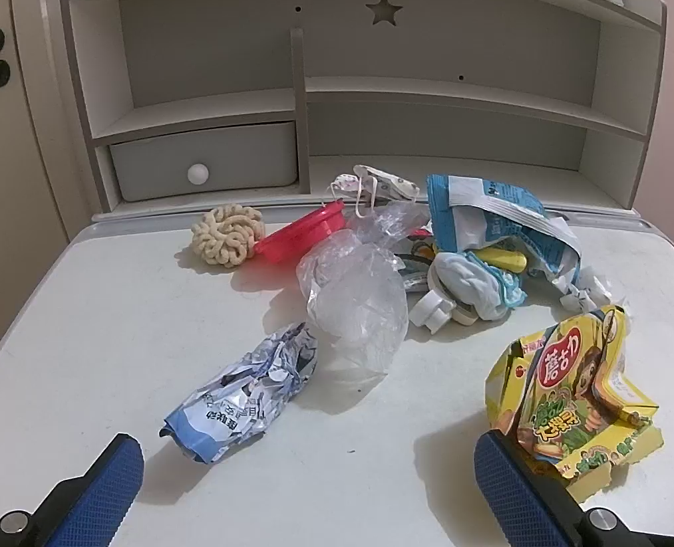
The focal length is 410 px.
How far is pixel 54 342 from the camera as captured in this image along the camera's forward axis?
26.8 cm

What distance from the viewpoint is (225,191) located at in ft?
1.581

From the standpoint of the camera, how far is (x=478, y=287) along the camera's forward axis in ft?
0.872

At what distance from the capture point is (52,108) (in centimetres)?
51.4

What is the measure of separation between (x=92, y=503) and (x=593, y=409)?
0.262 meters

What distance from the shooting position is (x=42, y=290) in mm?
326

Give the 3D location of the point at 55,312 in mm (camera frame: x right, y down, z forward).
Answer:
(-248, 28, 299)

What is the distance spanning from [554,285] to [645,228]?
1.030ft

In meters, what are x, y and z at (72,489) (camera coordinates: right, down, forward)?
(-0.058, 0.046, 0.066)

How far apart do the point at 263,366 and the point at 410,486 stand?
10.2 cm

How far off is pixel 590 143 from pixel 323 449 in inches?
25.97

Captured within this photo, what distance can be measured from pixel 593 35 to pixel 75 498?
0.776m

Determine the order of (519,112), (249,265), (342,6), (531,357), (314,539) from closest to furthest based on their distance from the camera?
1. (314,539)
2. (531,357)
3. (249,265)
4. (519,112)
5. (342,6)

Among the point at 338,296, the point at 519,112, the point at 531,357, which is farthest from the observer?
the point at 519,112

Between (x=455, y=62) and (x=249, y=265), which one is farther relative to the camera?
(x=455, y=62)

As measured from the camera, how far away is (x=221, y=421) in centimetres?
17.8

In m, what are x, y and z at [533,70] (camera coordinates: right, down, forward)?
(0.307, -0.323, 0.528)

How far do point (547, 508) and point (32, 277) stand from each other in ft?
3.034

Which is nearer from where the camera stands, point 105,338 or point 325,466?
point 325,466

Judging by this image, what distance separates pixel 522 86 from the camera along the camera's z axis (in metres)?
0.543

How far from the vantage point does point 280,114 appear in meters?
0.423

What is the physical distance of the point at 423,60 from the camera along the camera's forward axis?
0.523 m

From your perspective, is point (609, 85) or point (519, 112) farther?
point (609, 85)
